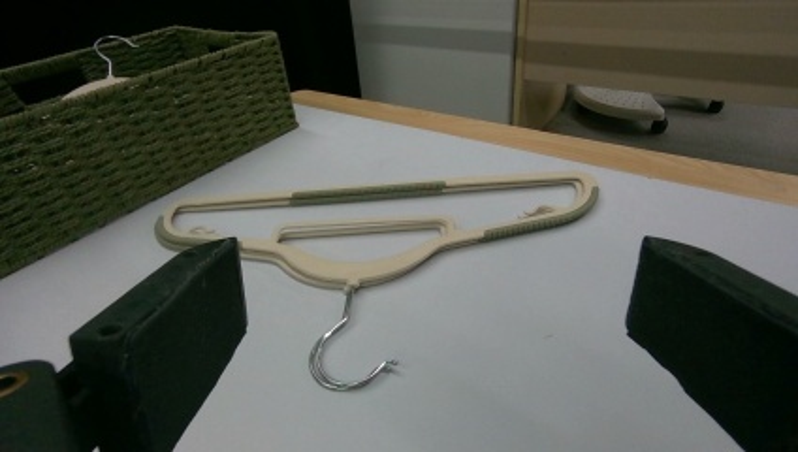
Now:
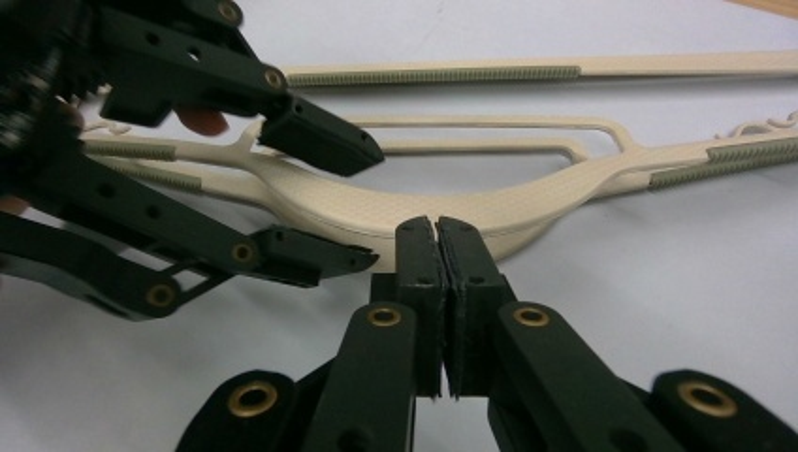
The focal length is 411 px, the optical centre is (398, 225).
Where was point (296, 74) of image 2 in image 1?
[295, 197]
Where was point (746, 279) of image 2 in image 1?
[518, 279]
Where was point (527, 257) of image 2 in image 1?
[408, 275]
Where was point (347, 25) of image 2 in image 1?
[327, 173]
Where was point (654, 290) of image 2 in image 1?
[470, 286]
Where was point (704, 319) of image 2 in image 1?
[493, 296]
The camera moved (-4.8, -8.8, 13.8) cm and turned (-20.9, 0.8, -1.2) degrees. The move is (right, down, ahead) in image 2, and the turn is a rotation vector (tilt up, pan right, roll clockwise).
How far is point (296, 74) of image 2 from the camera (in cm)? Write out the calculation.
In image 1: (295, 197)
Lens distortion: small
Corrected for the turn = (295, 197) rotated by (20.9, -0.8, 1.2) degrees = (281, 32)
Disparity in y = 32 - 74 = -42 px
Pixels from centre = 32 - 225 = -193 px
Depth = (focal length * move down - pixels from centre * move ahead) / disparity = (411 * (-8.8) - (-193) * 13.8) / (-42) = (-3616.8 - (-2663.4)) / (-42) = -953.4 / (-42) = 22.7 cm
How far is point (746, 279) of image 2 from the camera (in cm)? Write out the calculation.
In image 1: (518, 279)
Lens distortion: small
Corrected for the turn = (518, 279) rotated by (20.9, -0.8, 1.2) degrees = (514, 130)
Disparity in x = 514 - 746 = -232 px
Pixels from centre = 514 - 398 = 116 px
Depth = (focal length * move right - pixels from centre * move ahead) / disparity = (411 * (-4.8) - 116 * 13.8) / (-232) = (-1972.8 - 1600.8) / (-232) = -3573.6 / (-232) = 15.4 cm
